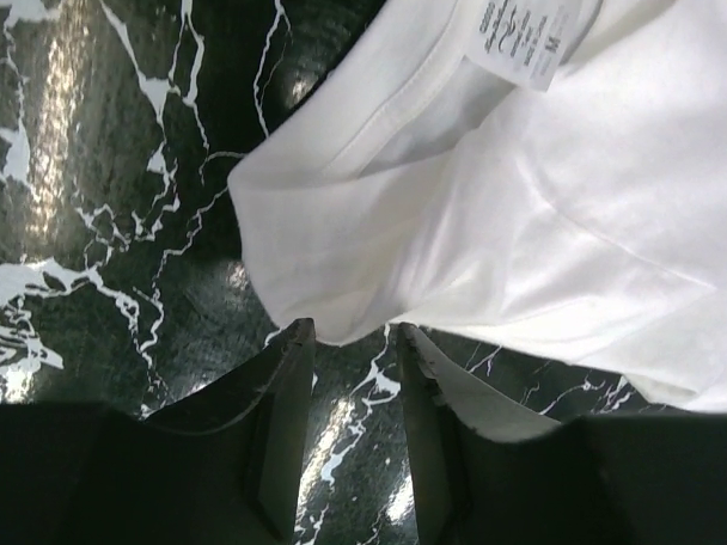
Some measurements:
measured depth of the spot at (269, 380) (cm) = 9
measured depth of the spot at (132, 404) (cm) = 18
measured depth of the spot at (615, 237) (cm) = 18
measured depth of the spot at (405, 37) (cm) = 14
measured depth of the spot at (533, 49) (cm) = 15
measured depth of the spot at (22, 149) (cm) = 13
